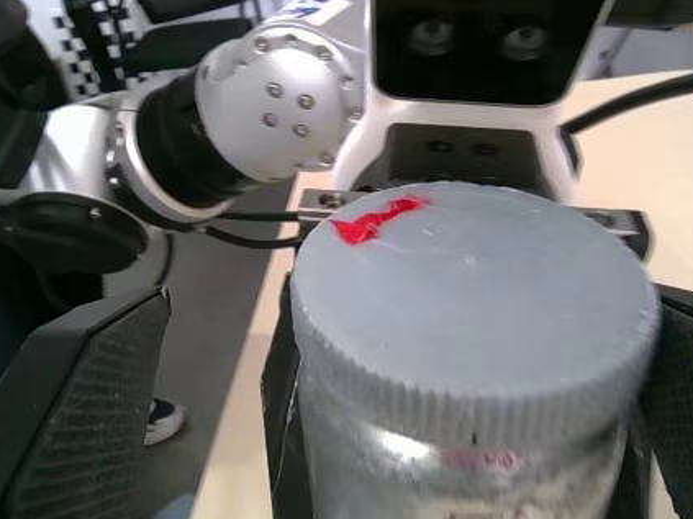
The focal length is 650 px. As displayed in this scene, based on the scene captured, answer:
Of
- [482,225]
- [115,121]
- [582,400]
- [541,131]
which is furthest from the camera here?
[115,121]

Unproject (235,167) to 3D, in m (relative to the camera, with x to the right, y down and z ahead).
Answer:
(-0.044, -0.037, 0.256)

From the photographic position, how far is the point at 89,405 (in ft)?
0.231

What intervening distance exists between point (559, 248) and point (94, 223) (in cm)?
22.9

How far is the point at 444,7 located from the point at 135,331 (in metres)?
0.073

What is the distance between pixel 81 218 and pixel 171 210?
0.124ft

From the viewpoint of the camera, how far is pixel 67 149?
0.896ft

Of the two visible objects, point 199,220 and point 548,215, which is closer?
point 548,215

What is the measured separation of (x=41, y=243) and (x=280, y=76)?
13.8 centimetres

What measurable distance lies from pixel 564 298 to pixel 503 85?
0.199 ft

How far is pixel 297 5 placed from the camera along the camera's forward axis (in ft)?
0.757

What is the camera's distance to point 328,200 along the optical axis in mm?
139

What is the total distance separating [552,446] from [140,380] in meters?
0.053

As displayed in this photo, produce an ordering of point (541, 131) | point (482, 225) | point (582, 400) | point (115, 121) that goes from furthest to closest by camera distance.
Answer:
point (115, 121) > point (541, 131) > point (482, 225) > point (582, 400)

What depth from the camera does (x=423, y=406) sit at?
7.0 cm

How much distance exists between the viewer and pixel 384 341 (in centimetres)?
7.4

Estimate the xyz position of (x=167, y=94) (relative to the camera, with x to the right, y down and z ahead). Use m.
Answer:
(-0.071, -0.066, 0.254)

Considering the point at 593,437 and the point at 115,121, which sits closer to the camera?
the point at 593,437

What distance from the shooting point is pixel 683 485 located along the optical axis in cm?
8.3

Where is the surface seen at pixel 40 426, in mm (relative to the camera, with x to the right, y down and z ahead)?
(-29, 16, 61)

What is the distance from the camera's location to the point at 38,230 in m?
0.277

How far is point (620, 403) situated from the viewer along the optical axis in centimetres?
7.5

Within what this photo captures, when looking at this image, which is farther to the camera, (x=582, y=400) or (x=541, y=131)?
(x=541, y=131)
